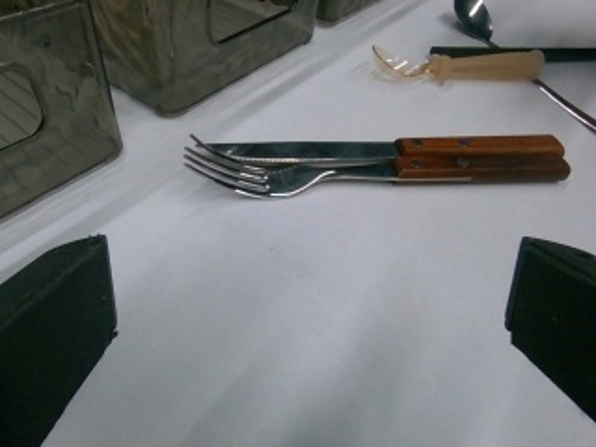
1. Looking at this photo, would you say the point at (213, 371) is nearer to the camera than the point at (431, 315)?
Yep
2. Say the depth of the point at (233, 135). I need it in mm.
That's 224 mm.
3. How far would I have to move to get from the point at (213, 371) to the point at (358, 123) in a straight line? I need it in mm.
They're about 167 mm apart.
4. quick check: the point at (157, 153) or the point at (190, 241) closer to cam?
The point at (190, 241) is closer to the camera.
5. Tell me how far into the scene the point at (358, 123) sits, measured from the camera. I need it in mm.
245 mm.
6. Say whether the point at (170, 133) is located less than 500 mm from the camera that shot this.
Yep
